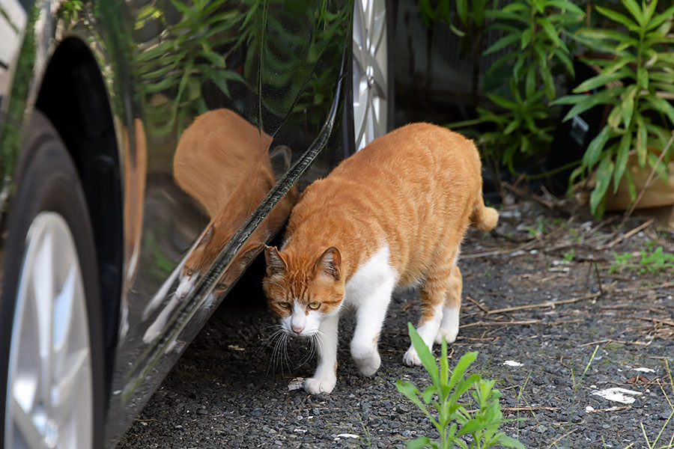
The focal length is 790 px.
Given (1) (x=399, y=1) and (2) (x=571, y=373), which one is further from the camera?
(1) (x=399, y=1)

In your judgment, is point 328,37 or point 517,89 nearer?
point 328,37

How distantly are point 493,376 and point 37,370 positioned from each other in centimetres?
192

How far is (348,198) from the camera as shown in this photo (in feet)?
9.34

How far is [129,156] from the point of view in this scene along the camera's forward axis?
1.45 metres

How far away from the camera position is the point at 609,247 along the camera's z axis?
443 centimetres

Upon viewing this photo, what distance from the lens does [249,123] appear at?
2.17m

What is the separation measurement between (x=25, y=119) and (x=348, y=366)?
202 centimetres

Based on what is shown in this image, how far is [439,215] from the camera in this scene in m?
3.12

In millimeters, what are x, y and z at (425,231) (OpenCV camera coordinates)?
(347, 28, 3072)

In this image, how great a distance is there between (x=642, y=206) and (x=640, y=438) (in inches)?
104

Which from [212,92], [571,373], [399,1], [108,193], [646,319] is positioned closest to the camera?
[108,193]

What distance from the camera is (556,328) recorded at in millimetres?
3369

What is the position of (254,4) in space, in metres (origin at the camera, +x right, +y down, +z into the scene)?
(-0.22, -0.58, 2.07)

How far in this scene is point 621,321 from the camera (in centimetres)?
344

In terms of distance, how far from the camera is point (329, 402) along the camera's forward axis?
2.69 meters

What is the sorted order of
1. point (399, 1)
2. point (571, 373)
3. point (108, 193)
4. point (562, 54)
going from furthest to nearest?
point (399, 1), point (562, 54), point (571, 373), point (108, 193)

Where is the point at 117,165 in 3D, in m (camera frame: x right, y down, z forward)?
(-0.40, -0.11, 1.42)

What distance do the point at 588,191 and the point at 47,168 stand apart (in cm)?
416

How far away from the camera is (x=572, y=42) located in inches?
203

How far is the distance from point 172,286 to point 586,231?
351cm

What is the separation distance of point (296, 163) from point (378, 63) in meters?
1.27
